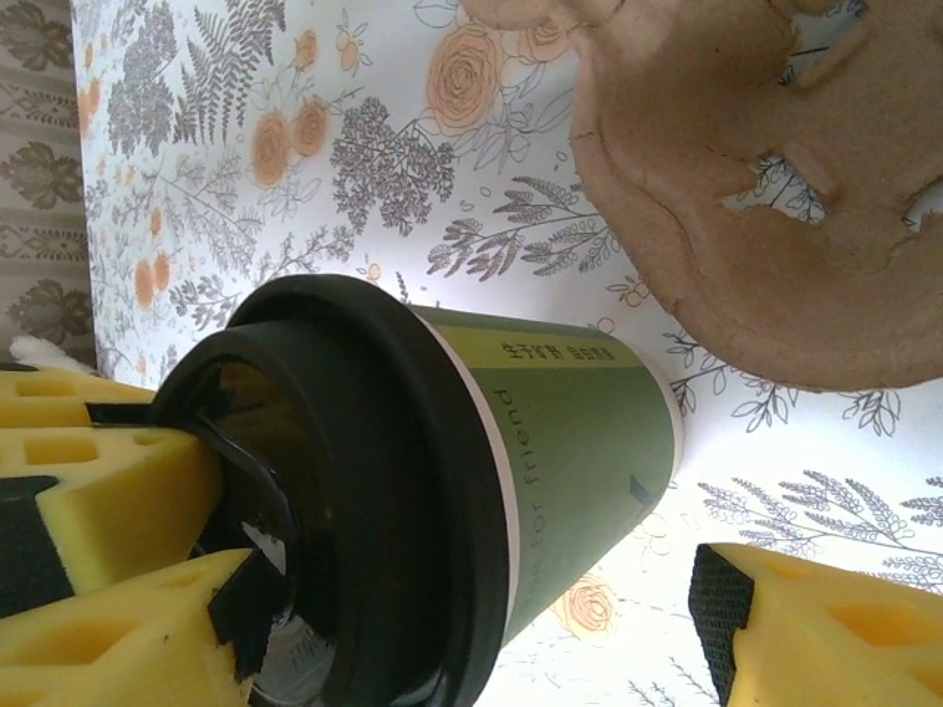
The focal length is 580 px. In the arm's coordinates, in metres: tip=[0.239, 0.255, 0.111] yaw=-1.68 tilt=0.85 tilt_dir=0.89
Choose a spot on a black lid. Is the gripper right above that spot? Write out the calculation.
Black lid: pixel (326, 386)
Where the gripper would land: (483, 572)
Error right in the image ~ -0.011 m
Error up in the image ~ 0.031 m
Image right, in the arm's axes = (cos(yaw), sin(yaw)) = (cos(-1.68), sin(-1.68)) = (-0.109, -0.994)
Image up, in the arm's axes = (-sin(yaw), cos(yaw)) = (0.994, -0.109)
Move = error right * image right + error up * image up = -0.011 * (-0.109, -0.994) + 0.031 * (0.994, -0.109) = (0.032, 0.008) m
Target = tip + move = (0.239, 0.255) + (0.032, 0.008) = (0.271, 0.263) m
Distance to move = sqrt(0.032**2 + 0.008**2) = 0.033 m
Lined up (within 0.02 m)? 0.033 >= 0.02, so no
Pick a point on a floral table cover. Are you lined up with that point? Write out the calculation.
Floral table cover: pixel (380, 143)
Where the gripper would land: (483, 572)
Error right in the image ~ -0.144 m
Error up in the image ~ 0.125 m
Image right, in the arm's axes = (cos(yaw), sin(yaw)) = (cos(-1.68), sin(-1.68)) = (-0.109, -0.994)
Image up, in the arm's axes = (-sin(yaw), cos(yaw)) = (0.994, -0.109)
Move = error right * image right + error up * image up = -0.144 * (-0.109, -0.994) + 0.125 * (0.994, -0.109) = (0.140, 0.130) m
Target = tip + move = (0.239, 0.255) + (0.140, 0.130) = (0.379, 0.385) m
Distance to move = sqrt(0.140**2 + 0.130**2) = 0.191 m
Lined up (within 0.02 m)? 0.191 >= 0.02, so no
